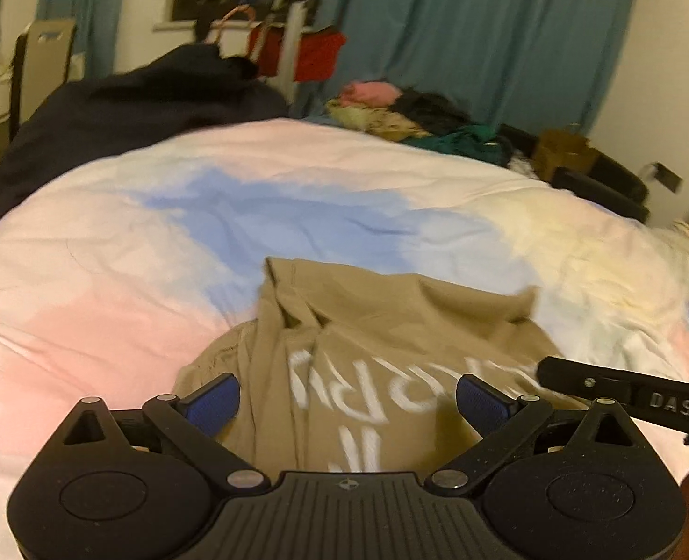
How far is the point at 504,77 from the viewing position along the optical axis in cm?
143.9

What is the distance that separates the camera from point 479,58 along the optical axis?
1352 mm

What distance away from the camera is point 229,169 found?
40.5 centimetres

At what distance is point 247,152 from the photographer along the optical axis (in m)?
0.45

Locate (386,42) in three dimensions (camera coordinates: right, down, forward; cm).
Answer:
(17.4, -101.0, 123.4)

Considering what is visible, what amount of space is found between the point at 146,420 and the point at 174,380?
0.410 ft

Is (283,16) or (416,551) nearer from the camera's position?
(416,551)

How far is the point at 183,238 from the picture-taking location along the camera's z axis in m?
0.29

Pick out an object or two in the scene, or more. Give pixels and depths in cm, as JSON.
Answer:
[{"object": "bed", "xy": [112, 258], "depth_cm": 24.8}, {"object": "teal curtain", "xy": [463, 28], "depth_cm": 124.0}]

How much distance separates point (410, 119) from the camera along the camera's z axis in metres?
1.29

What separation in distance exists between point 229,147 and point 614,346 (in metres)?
0.58

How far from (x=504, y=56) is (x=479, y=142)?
634mm

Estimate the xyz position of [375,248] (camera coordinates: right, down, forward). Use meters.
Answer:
(0.032, -0.032, 0.359)

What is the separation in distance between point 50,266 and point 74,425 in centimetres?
24.1

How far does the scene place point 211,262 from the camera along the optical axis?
0.913 feet

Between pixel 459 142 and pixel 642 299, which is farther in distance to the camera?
pixel 459 142

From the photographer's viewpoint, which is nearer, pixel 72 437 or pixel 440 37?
pixel 72 437

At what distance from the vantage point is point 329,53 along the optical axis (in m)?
1.05
